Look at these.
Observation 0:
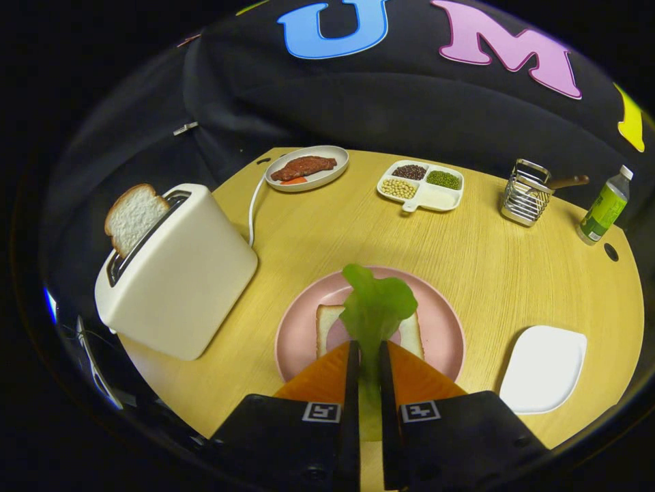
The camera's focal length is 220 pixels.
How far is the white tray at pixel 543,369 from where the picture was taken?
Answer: 12.8 cm from the camera.
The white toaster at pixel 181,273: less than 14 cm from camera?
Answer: No
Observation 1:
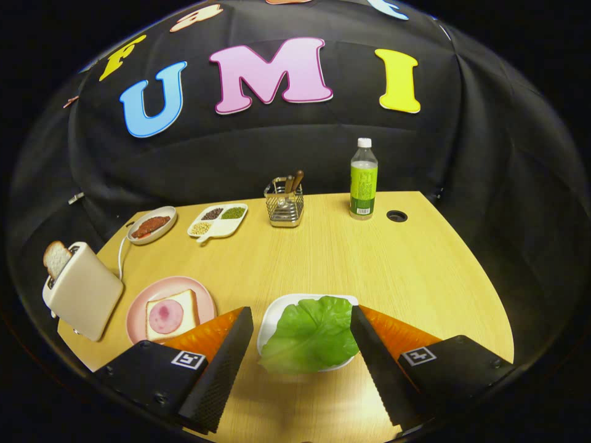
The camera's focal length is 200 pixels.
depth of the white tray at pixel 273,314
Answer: About 28.0 cm.
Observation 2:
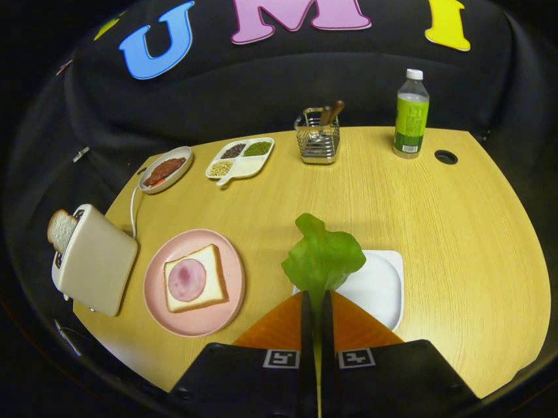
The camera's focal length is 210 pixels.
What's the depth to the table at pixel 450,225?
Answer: Maybe 25.9 cm.
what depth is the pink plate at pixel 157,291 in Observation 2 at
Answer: It's about 30.1 cm away.
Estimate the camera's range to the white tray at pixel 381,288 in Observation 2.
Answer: The white tray at pixel 381,288 in Observation 2 sits about 22.7 cm away.
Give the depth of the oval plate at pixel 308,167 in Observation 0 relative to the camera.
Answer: About 50.0 cm.
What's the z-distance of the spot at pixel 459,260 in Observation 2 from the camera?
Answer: Around 21.7 cm.
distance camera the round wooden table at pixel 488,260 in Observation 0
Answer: Maybe 26.6 cm.
